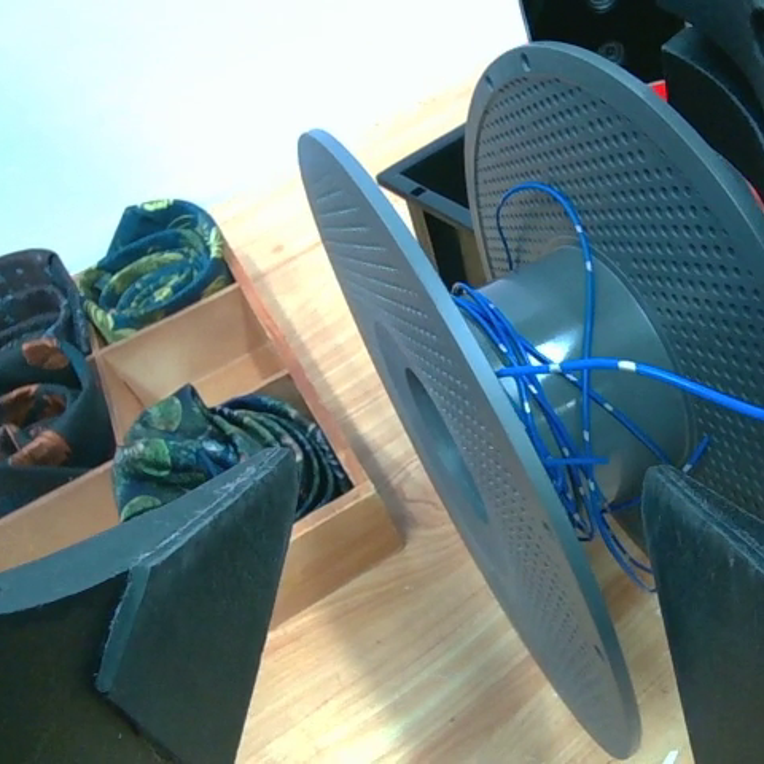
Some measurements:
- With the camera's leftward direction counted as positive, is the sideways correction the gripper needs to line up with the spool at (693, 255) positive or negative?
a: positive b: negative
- b: negative
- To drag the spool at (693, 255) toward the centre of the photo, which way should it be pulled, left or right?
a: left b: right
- a: left
